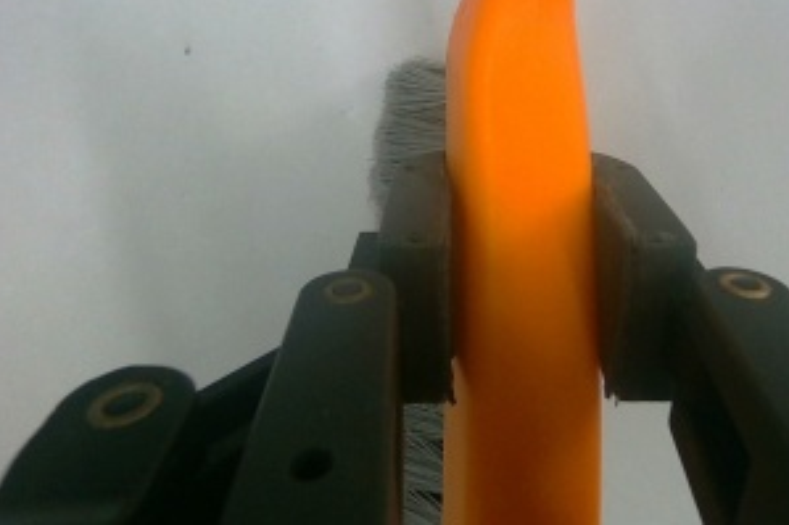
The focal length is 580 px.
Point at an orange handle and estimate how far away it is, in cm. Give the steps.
Location: (521, 476)
Opposite edges: (455, 208), (589, 208)
Size in pixels = 589 - 455 = 134 px
Real size ≈ 2.0 cm
Depth = focal length * real size / size in pixels = 580 * 2.0 / 134 = 8.7 cm
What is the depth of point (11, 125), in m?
0.150
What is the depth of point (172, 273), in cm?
14.8
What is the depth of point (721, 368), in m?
0.063
